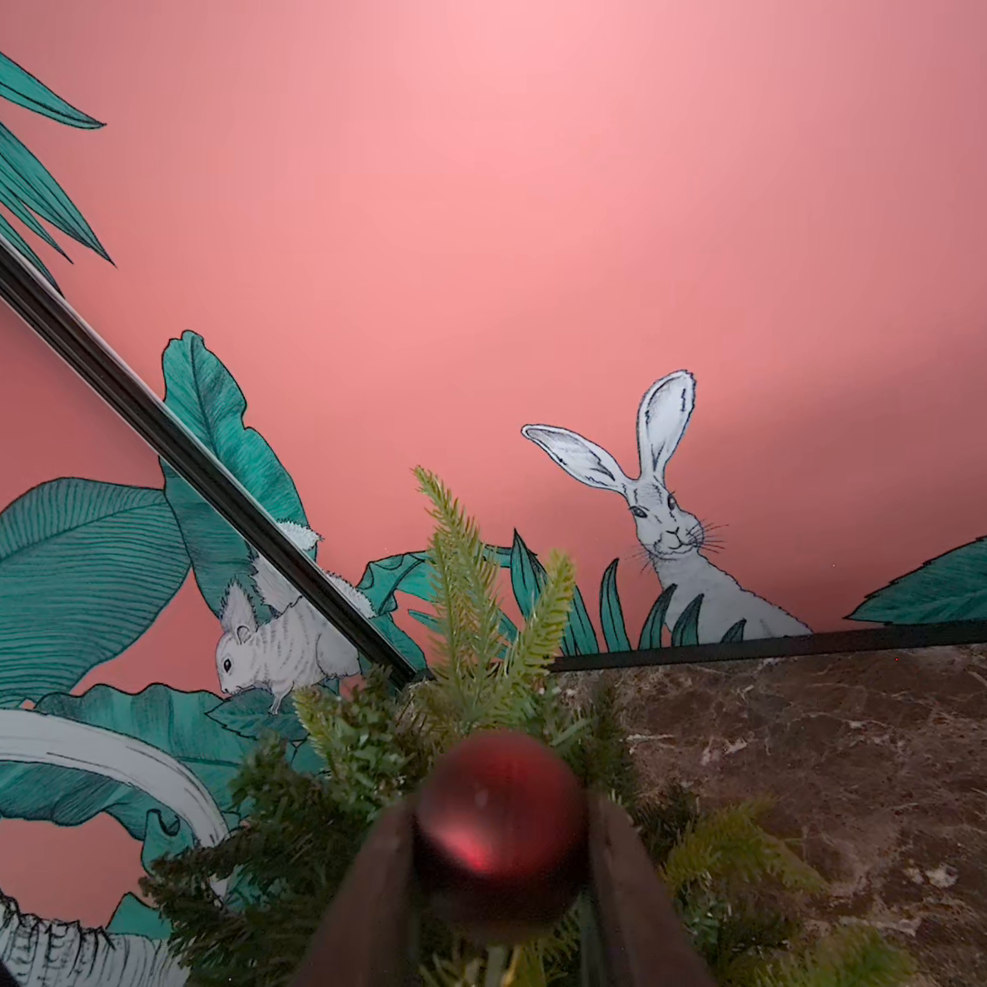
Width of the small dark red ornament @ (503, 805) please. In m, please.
0.025 m.
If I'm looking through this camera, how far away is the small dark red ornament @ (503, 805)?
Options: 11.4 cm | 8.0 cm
8.0 cm
